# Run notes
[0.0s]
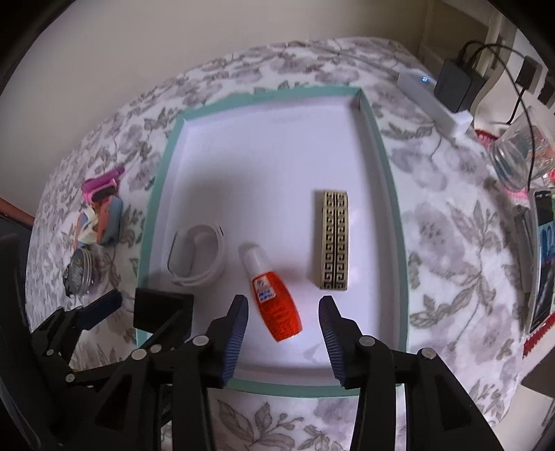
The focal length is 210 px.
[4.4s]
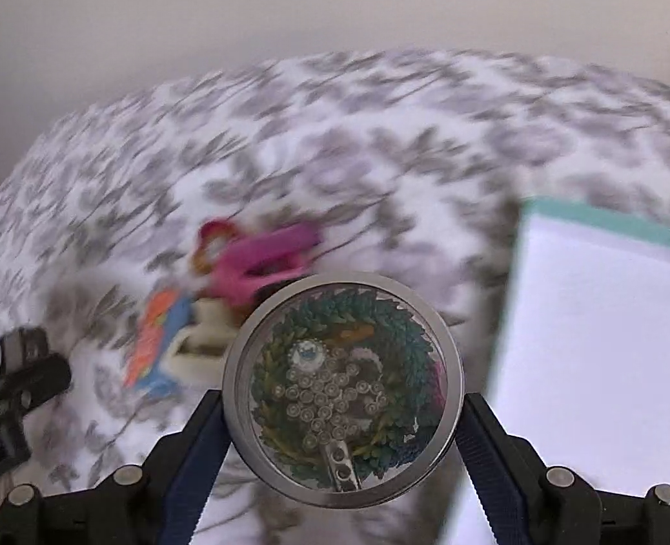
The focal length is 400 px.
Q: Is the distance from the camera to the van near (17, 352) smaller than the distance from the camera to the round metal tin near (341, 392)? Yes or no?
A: no
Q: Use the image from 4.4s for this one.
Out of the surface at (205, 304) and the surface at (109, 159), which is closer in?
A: the surface at (205, 304)
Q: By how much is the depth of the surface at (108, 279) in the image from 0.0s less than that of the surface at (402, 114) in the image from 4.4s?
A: 10.5 cm
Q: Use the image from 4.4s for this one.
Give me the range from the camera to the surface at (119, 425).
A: 23.5 cm
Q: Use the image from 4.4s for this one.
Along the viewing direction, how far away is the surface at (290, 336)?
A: 11.5 cm
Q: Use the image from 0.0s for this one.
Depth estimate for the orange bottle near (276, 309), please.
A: 14.9 cm
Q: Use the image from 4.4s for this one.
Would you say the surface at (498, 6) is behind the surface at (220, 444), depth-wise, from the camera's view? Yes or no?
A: yes
